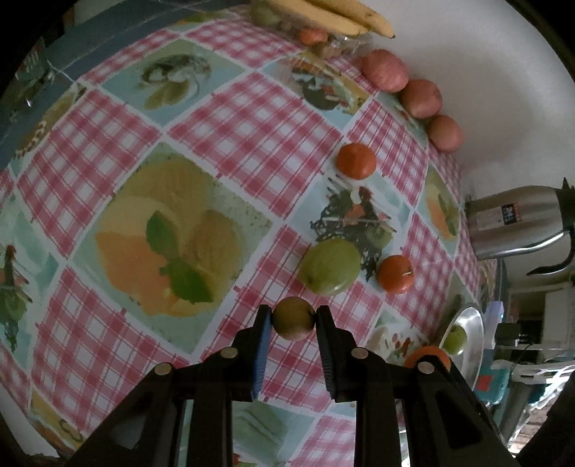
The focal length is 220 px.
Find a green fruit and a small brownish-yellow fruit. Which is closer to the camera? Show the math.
Green fruit: at (330, 266), depth ≈ 14.2 cm
Small brownish-yellow fruit: at (294, 315), depth ≈ 11.0 cm
Depths: 11.0 < 14.2
Closer: small brownish-yellow fruit
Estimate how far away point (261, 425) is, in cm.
13.7
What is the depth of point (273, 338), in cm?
15.3
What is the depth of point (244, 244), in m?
0.154
